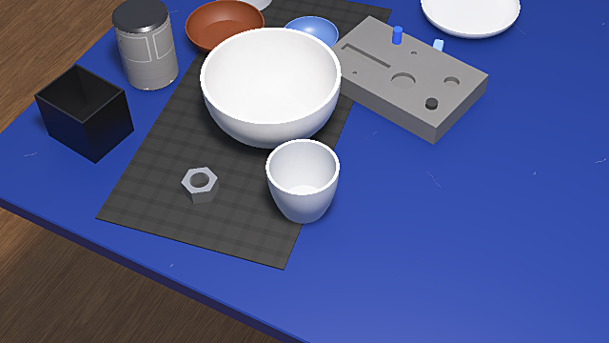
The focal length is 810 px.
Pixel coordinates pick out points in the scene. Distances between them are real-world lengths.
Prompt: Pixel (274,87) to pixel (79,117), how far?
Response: around 265 mm

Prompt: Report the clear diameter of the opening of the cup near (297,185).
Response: around 77 mm

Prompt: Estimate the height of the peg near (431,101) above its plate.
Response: around 7 mm

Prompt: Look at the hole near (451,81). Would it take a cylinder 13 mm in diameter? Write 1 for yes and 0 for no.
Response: 1

